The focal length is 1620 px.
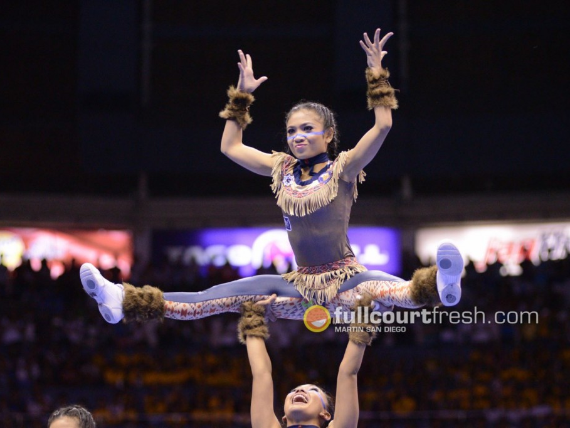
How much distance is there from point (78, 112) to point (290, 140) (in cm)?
1639

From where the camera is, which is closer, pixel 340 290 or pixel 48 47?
pixel 340 290

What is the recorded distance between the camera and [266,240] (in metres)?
27.1

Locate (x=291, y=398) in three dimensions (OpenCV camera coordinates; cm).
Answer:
(3, 86, 756)

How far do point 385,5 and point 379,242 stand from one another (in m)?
4.73

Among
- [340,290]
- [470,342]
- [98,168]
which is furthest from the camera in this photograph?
[98,168]

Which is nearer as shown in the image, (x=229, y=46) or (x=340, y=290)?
(x=340, y=290)

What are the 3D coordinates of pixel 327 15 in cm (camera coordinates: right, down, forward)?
(69, -326, 2653)

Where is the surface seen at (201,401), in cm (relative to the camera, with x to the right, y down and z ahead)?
(-93, 209, 1800)

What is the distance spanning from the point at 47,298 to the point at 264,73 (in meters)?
6.15

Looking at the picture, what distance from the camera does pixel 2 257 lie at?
25.9 meters

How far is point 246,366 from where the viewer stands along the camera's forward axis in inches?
748

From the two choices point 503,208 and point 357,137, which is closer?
point 357,137

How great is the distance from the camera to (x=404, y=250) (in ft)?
84.4

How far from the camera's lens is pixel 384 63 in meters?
23.9

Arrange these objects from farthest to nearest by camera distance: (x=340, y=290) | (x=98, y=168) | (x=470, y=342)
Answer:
(x=98, y=168) > (x=470, y=342) > (x=340, y=290)

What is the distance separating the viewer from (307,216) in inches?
307

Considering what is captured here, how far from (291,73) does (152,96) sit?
7.55 ft

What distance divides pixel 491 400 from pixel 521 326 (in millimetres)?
2533

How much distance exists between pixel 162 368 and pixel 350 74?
685cm

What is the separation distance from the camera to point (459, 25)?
85.9 ft

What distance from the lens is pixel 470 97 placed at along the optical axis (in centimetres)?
2501

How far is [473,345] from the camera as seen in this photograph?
19.9 m
